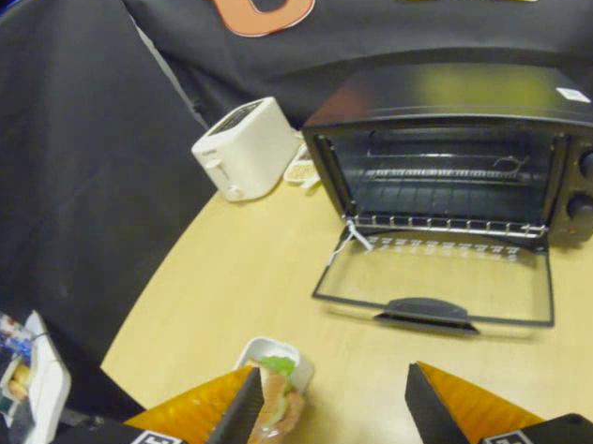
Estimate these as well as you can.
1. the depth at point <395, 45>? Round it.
57 centimeters
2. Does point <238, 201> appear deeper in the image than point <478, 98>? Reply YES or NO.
YES
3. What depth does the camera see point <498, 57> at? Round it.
47 centimeters
